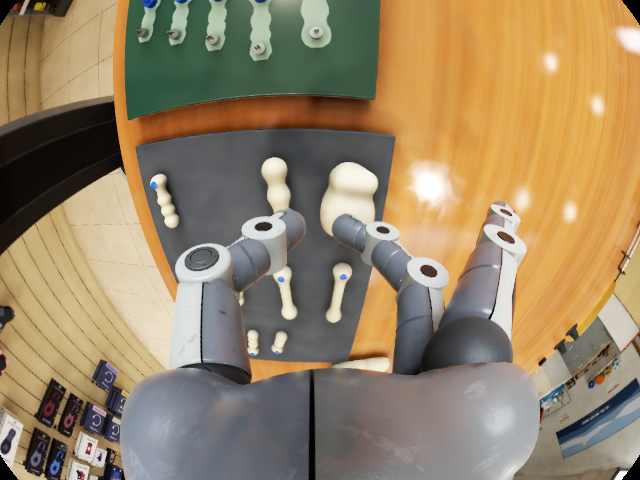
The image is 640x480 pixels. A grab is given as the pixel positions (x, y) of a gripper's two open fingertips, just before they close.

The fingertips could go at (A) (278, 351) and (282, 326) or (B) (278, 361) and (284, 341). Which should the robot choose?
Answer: A

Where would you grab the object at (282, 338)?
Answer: [[269, 337], [289, 342]]

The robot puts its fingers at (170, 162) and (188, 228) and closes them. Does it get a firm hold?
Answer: No

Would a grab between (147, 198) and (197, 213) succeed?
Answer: Yes

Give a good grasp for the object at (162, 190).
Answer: [[147, 191], [191, 207]]

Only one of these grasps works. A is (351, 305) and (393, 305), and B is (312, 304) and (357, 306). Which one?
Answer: B

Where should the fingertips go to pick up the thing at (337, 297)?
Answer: [[324, 290], [350, 291]]

